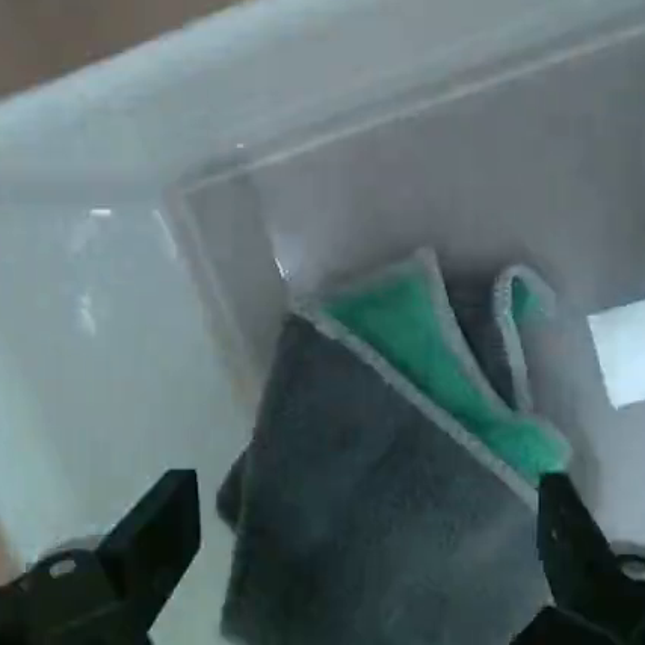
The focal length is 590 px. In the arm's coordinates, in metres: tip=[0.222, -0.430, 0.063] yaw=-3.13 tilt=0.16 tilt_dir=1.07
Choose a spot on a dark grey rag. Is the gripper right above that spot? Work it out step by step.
Dark grey rag: pixel (384, 500)
Where the gripper would land: (378, 455)
Gap right in the image ~ 0.003 m
Gap up in the image ~ -0.012 m
Image right, in the arm's axes = (cos(yaw), sin(yaw)) = (cos(-3.13), sin(-3.13)) = (-1.000, -0.012)
Image up, in the arm's axes = (-sin(yaw), cos(yaw)) = (0.012, -1.000)
Move = gap right * image right + gap up * image up = 0.003 * (-1.000, -0.012) + (-0.012) * (0.012, -1.000) = (-0.003, 0.012) m
Goal = tip + move = (0.222, -0.430) + (-0.003, 0.012) = (0.219, -0.418) m
Length of the move = sqrt((-0.003)**2 + 0.012**2) = 0.012 m
Lined up (within 0.02 m)? 0.012 < 0.02, so yes
